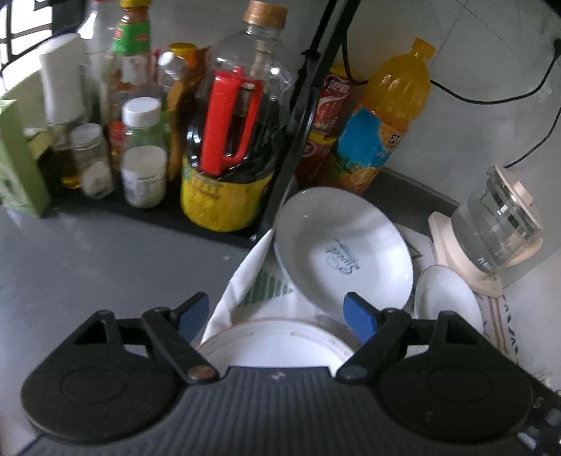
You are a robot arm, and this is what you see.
1. What's the distance from my viewpoint to the spot at <96, 62>? Measure in cm.
Around 22.3 cm
2. For this image, is the camera closer to the spot at <134, 55> or not, when compared with the spot at <363, 323>? True or false?
False
3. Which one is less deep in the scene, the spot at <163, 34> or the spot at <276, 83>?
The spot at <276, 83>
4. Depth reading at the spot at <476, 275>? Measure in cm.
Around 37.9 cm
5. Estimate how far from the lens the spot at <476, 123> is. Measure in cm.
Around 34.1 cm
